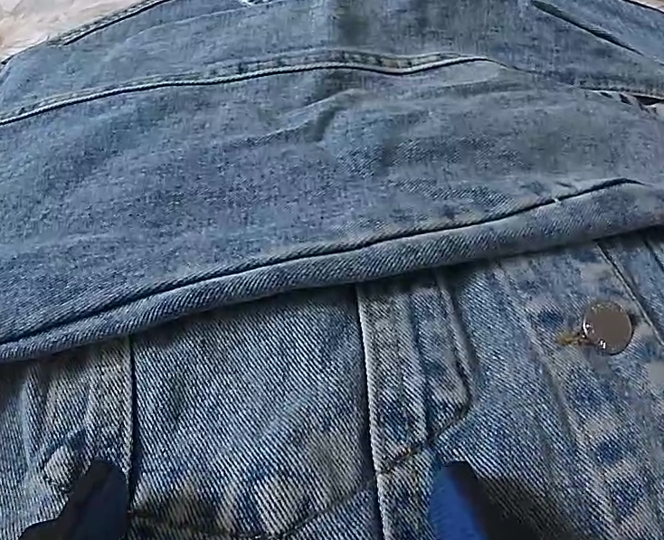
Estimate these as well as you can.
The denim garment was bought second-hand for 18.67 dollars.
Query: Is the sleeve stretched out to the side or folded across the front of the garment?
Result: The sleeve is folded across the front of the garment.
Query: Okay, the surface at (372, 52) versus the surface at (583, 280): which one's closer to the camera?
Result: surface at (583, 280)
Query: depth from camera for the surface at (661, 382)
Report lengths in m. Round it.
Result: 0.13
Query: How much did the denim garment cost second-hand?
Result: It cost 18.67 dollars.
Query: what depth is the denim jacket at (363, 222) at
Report lengths in m. Round it.
Result: 0.16
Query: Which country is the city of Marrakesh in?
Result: Marrakesh is in Morocco.
Query: depth from camera for the surface at (243, 107)
Report lengths in m. Round it.
Result: 0.21
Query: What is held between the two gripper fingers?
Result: Nothing, they're apart
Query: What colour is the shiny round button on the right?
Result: Silver
